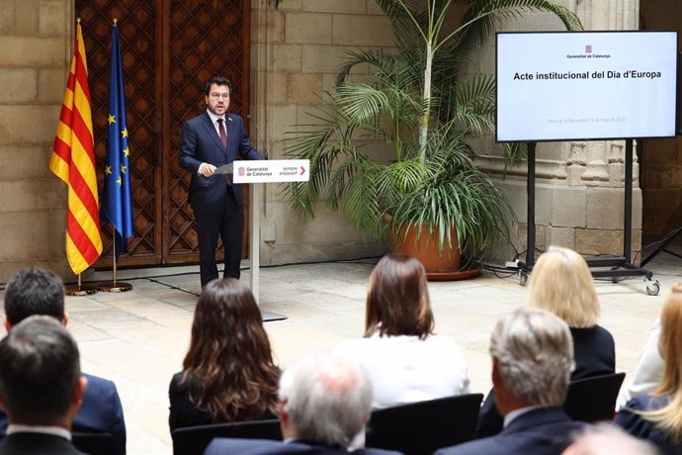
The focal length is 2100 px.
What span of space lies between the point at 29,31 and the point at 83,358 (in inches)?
197

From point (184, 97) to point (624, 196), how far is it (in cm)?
394

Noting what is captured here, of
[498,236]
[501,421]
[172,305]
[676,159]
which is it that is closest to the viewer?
[501,421]

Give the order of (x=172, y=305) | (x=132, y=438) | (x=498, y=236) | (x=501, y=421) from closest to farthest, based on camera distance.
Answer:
(x=501, y=421) < (x=132, y=438) < (x=172, y=305) < (x=498, y=236)

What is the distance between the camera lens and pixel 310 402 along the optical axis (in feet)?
15.3

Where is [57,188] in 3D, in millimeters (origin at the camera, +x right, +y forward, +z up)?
(-2301, 17097, 317)

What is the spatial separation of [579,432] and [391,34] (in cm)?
1557

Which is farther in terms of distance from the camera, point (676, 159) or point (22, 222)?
point (676, 159)

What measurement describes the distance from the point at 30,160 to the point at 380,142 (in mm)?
4318

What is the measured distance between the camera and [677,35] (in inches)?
666

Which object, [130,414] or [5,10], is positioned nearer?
[130,414]

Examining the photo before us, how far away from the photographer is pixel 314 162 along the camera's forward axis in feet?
60.3

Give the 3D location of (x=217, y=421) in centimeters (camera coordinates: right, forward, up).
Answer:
(-38, 646, -60)

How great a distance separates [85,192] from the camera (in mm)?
16289

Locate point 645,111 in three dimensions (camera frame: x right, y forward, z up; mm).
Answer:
(2464, 17004, 939)

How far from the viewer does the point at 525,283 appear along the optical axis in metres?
17.5

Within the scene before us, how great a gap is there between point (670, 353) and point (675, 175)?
18368 mm

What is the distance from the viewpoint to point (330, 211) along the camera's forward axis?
19.6 metres

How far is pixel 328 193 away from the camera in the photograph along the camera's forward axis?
19.5 m

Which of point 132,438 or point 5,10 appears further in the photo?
point 5,10

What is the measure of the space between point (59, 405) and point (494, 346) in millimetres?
1186

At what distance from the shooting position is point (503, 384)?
5198 millimetres

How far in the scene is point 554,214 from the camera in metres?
18.6
